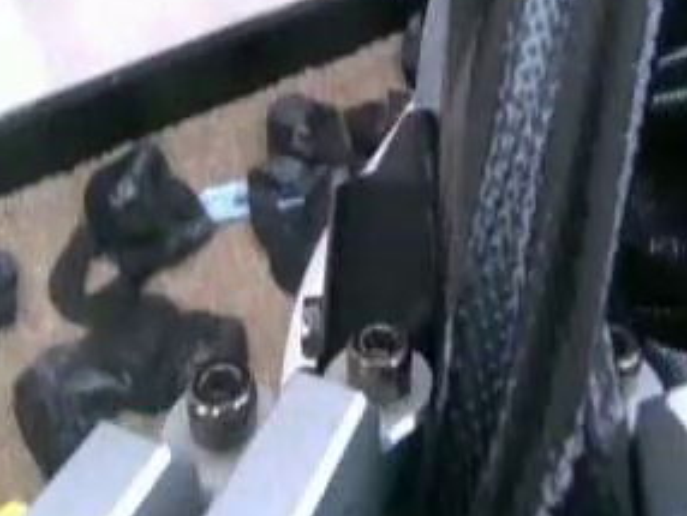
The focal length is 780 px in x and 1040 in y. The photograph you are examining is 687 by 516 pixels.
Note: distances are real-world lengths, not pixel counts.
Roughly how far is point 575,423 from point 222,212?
48.9 cm

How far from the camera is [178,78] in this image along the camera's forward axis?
58.3 centimetres

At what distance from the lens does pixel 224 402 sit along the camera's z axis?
9.4cm

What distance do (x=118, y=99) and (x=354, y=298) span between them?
49.5cm

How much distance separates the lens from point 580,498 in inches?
3.35

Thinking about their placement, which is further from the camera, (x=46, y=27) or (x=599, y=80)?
(x=46, y=27)

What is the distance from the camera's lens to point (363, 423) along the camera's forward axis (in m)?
0.09

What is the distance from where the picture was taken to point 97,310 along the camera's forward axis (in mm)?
517

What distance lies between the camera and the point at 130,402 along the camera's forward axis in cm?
48.7

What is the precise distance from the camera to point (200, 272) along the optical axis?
0.54m

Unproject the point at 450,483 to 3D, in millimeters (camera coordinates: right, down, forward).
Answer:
(12, 19, 89)

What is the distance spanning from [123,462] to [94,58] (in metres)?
0.51

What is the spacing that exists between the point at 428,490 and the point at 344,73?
0.58 metres

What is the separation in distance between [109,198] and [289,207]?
0.13 metres

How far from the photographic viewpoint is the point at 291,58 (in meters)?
0.63

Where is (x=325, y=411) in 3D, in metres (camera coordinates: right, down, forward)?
(-0.002, 0.012, 0.086)

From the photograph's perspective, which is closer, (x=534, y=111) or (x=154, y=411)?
(x=534, y=111)

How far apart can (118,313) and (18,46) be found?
0.15m

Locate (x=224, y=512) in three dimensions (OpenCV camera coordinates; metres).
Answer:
(-0.011, 0.018, 0.075)

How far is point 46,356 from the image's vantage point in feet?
1.62
